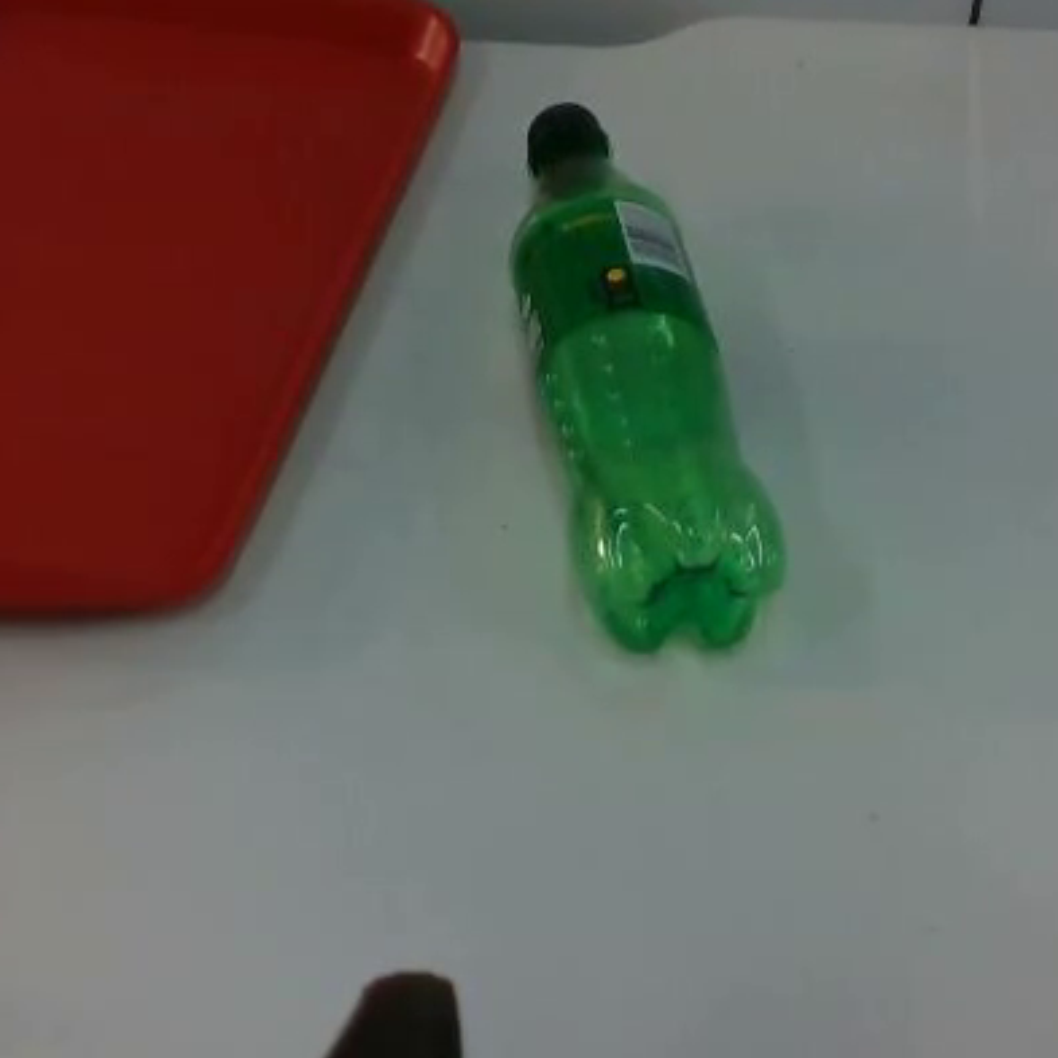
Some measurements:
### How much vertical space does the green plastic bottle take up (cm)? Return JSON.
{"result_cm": 5.9}

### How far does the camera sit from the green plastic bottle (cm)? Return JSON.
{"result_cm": 46.5}

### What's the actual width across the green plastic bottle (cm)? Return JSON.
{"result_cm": 5.7}

